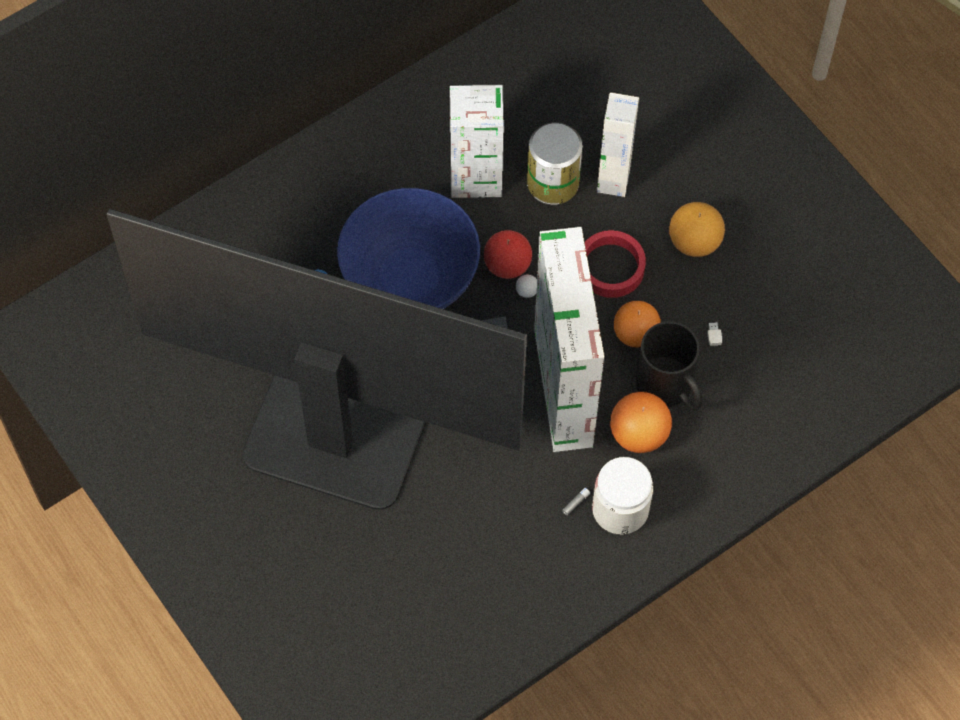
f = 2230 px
In this picture, how far from the camera is the jar at (622, 495)?
=> The jar at (622, 495) is at a depth of 2.88 meters.
Need depth of the ball at (526, 286) from the camera.
=> The distance from the camera to the ball at (526, 286) comes out to 3.09 meters.
Are the camera and the box at (476, 140) more than 2 meters apart? Answer yes or no.
=> yes
What's the camera depth reading for the surface at (98, 242)?
=> Seen from the camera, the surface at (98, 242) lies at a depth of 3.22 meters.
Does the surface at (406, 240) or the surface at (449, 373) sit farther from the camera?
=> Out of the surface at (406, 240) and the surface at (449, 373), the one further from the camera is the surface at (406, 240).
how far apart the surface at (761, 265) and the surface at (306, 478)
=> Straight-line distance, the surface at (761, 265) to the surface at (306, 478): 0.71 meters.
